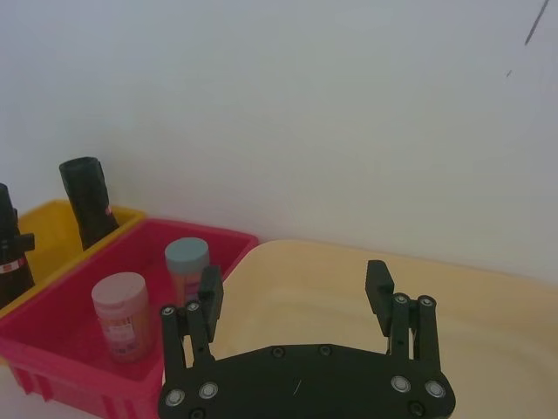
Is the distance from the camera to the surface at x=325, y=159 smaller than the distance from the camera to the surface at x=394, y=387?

no

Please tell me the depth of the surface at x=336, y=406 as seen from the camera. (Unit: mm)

97 mm

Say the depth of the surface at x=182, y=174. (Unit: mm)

466 mm

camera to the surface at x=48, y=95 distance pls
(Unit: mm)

487 mm

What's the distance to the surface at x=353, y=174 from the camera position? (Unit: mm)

383 mm

